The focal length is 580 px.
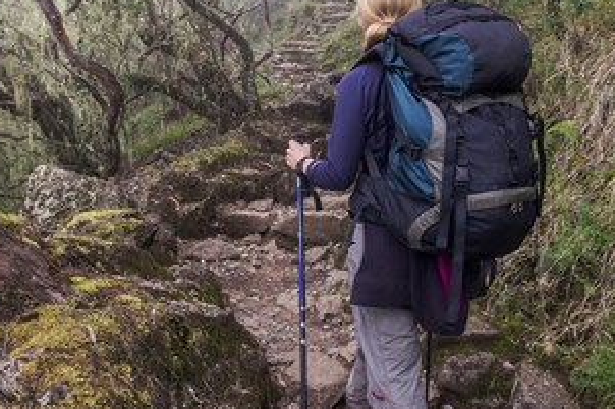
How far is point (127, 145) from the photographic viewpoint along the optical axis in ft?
31.5

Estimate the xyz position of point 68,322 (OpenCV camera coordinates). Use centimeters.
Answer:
(-112, 55, 267)

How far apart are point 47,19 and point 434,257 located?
5946 mm

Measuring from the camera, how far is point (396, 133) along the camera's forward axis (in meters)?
2.64

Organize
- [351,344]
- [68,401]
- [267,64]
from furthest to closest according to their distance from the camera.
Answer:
1. [267,64]
2. [351,344]
3. [68,401]

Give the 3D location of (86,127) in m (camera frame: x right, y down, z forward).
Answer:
(-3.57, -1.25, 9.03)

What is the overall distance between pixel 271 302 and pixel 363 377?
1.74 metres

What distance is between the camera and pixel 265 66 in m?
13.2

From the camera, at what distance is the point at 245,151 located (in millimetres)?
8237

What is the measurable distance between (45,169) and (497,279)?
4.81 meters

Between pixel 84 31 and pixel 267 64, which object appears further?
pixel 267 64

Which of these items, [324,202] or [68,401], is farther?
[324,202]

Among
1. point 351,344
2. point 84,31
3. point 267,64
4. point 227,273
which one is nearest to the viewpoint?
point 351,344

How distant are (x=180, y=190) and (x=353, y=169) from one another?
436 cm

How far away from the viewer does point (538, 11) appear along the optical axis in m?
7.21

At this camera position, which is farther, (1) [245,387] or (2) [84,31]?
(2) [84,31]

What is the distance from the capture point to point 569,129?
15.4 feet

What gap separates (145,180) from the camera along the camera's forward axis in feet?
22.8

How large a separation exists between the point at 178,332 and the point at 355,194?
4.02 ft

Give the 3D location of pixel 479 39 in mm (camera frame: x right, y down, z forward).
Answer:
(710, -693, 2453)

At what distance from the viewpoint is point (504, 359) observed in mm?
3950

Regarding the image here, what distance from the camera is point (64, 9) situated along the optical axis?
25.2ft

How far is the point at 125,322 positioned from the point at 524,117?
2.11 m
